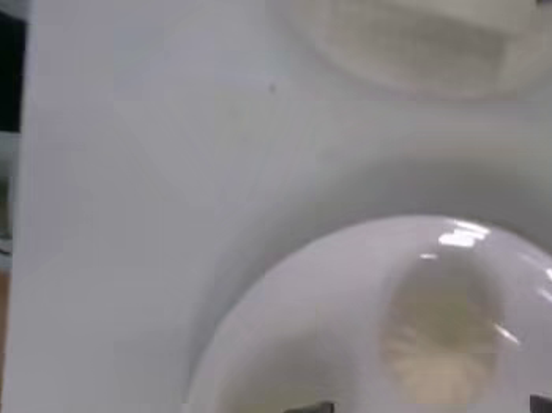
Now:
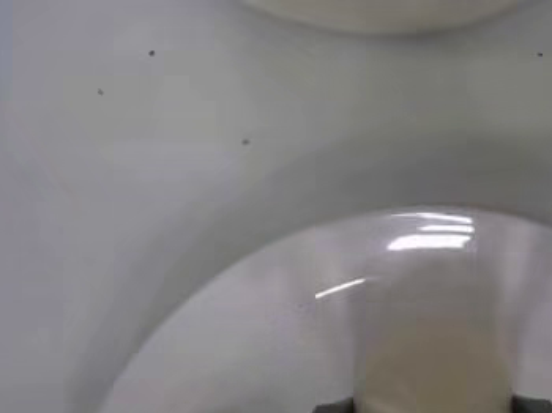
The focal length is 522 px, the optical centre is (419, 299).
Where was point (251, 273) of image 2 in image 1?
[322, 249]
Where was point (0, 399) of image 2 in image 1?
[144, 319]
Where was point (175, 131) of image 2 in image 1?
[272, 147]
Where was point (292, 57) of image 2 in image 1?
[355, 102]
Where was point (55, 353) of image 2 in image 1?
[182, 291]
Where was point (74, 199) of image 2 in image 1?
[201, 188]
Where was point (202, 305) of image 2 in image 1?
[289, 267]
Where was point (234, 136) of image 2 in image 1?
[312, 153]
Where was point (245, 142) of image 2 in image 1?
[319, 158]
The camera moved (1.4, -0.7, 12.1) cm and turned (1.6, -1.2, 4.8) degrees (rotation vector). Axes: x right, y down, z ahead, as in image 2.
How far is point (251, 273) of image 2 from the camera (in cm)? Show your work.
Same point in image 1: (322, 249)
Lens distortion: small
With the camera's turn undone = (322, 249) rotated by (-1.6, 1.2, -4.8) degrees = (330, 272)
Parallax in x = 330 - 251 = 79 px
Pixels from centre = 330 - 419 = -89 px
Depth = (focal length * move right - pixels from centre * move ahead) / parallax = (522 * 1.4 - (-89) * 12.1) / 79 = (730.8 - (-1076.9)) / 79 = 1807.7 / 79 = 22.9 cm
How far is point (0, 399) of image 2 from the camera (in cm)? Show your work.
Same point in image 1: (144, 319)
Lens distortion: too large to triangulate
Estimated depth ~ 23.5 cm
